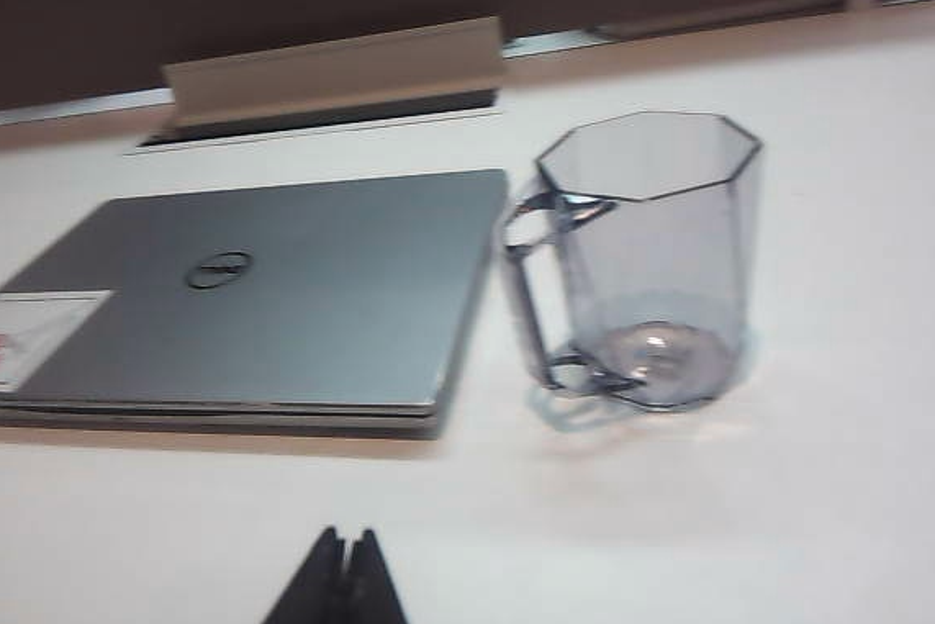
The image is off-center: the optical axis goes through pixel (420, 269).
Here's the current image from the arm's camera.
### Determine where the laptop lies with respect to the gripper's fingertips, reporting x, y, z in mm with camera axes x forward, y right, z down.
(329, -94, -26)

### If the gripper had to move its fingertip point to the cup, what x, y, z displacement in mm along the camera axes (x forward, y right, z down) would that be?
(177, 93, -41)

